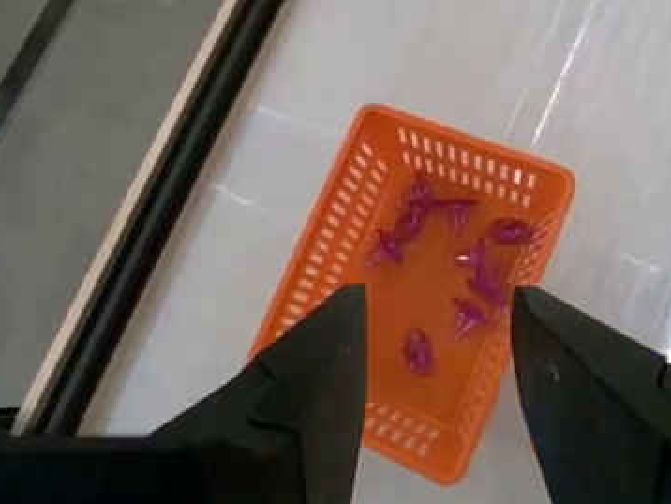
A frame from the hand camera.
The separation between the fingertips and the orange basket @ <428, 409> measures 22.9cm.
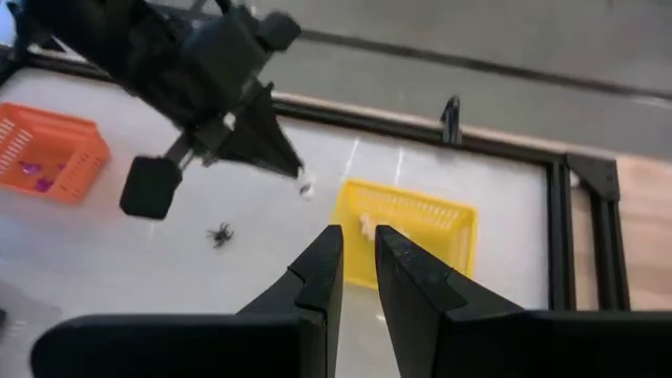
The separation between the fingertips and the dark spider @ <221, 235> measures 35.4cm.
